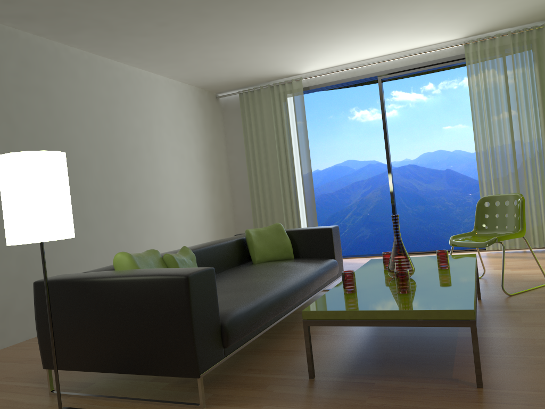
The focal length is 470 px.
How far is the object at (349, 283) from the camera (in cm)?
271.6
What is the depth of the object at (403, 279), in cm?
255.7
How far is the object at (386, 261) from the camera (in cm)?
334.3
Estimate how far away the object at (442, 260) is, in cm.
314.3
